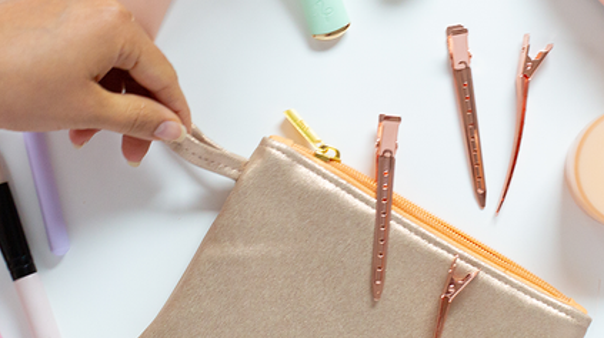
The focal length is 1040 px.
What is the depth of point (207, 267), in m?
0.485
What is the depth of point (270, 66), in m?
0.510
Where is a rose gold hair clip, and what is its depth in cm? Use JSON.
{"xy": [383, 196], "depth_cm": 48.8}
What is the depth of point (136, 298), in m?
0.509
